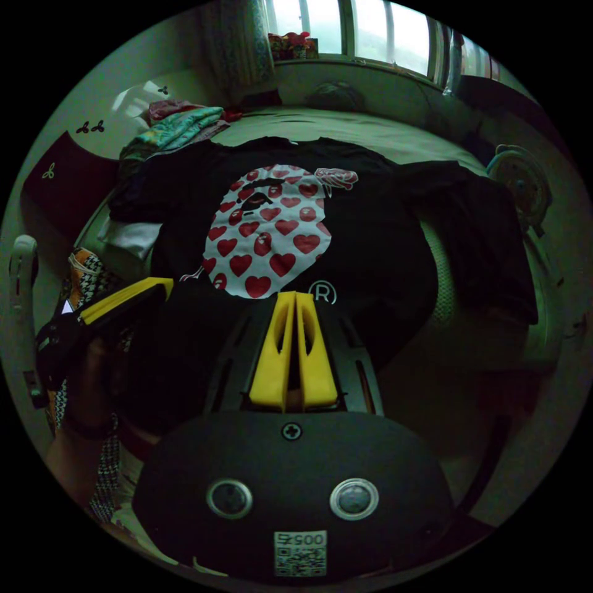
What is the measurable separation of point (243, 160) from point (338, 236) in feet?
1.321

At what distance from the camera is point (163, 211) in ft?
1.103

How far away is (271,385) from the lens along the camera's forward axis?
64 mm

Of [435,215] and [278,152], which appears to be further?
[278,152]

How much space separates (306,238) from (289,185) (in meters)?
0.164

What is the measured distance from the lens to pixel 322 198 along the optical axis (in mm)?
316

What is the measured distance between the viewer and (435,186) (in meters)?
0.238

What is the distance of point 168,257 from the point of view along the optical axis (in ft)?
1.000

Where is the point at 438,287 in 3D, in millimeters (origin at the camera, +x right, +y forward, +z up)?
(226, 225, 22)

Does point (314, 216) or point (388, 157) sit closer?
point (314, 216)

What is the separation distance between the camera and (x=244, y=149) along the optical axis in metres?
0.432

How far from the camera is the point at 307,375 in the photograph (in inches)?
2.66

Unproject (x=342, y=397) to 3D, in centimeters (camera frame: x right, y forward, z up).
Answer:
(1.7, 6.0, -3.7)

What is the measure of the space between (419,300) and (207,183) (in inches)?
21.79

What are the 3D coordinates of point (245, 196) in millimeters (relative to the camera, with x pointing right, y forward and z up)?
(-119, 340, 238)

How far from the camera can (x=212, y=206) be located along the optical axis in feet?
1.127

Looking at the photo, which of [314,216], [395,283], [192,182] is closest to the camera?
[395,283]

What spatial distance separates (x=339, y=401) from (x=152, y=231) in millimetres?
513

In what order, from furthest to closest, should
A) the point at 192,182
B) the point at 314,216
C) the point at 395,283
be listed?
the point at 192,182 > the point at 314,216 > the point at 395,283

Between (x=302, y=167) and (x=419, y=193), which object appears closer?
(x=419, y=193)

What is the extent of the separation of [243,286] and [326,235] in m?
0.160

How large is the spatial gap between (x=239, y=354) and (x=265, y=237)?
25.3cm

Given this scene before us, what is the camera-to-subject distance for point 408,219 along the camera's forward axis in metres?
0.275
